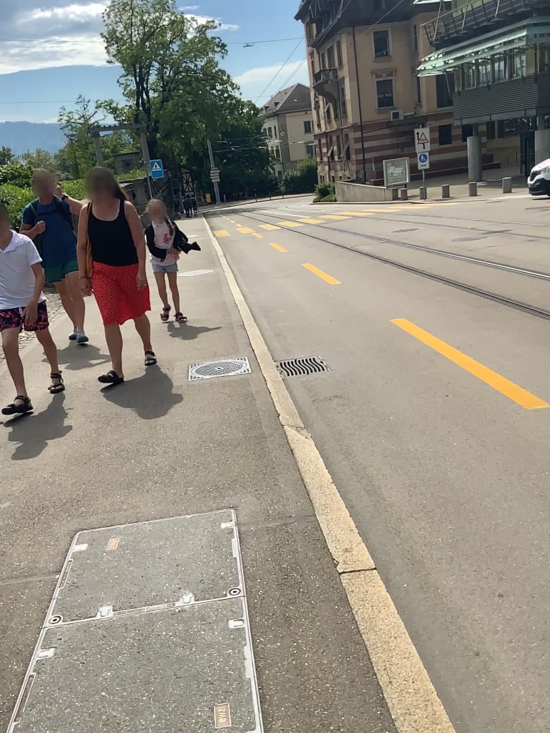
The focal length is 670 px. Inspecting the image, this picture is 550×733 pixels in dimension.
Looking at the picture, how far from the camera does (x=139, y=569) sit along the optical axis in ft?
8.85

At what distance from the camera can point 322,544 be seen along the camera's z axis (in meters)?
2.75

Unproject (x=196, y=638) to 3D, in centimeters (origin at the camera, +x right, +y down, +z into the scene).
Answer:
(-26, 91, 225)

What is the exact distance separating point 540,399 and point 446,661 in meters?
2.48

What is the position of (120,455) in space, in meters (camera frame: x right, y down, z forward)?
(-0.88, 0.51, 3.84)

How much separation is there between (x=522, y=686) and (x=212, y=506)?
5.18 feet

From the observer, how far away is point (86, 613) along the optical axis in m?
2.44

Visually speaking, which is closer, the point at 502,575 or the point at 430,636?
the point at 430,636

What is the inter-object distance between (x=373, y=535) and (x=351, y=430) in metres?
1.20

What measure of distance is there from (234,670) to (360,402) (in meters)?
2.63

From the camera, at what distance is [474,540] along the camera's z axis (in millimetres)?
2781

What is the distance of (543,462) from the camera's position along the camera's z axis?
3.37m

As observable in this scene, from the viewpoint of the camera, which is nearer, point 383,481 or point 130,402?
point 383,481

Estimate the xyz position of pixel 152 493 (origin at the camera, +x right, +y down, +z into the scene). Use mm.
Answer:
(-609, 634, 3348)

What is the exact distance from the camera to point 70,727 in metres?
1.92

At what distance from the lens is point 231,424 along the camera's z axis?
4208 mm

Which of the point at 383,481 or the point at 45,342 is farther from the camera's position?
the point at 45,342

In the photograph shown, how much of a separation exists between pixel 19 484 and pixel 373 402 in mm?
2258

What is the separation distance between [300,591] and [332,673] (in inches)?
17.5

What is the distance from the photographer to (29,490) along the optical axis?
3.48 m

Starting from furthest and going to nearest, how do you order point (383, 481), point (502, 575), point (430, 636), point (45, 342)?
1. point (45, 342)
2. point (383, 481)
3. point (502, 575)
4. point (430, 636)

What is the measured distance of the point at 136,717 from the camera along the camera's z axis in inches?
75.8

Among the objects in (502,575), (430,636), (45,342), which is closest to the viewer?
(430,636)
